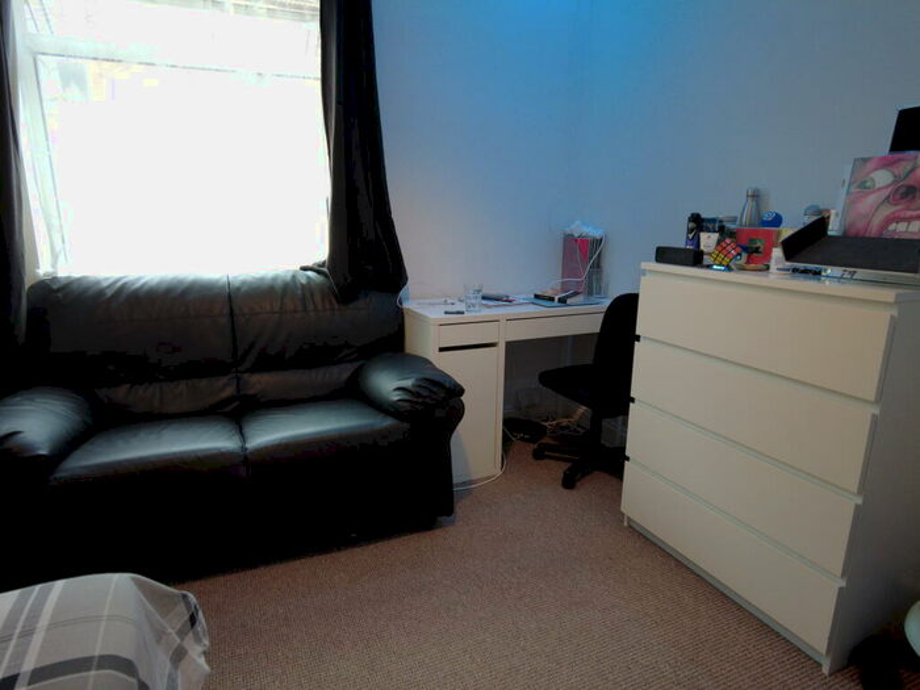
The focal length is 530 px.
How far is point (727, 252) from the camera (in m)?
1.631
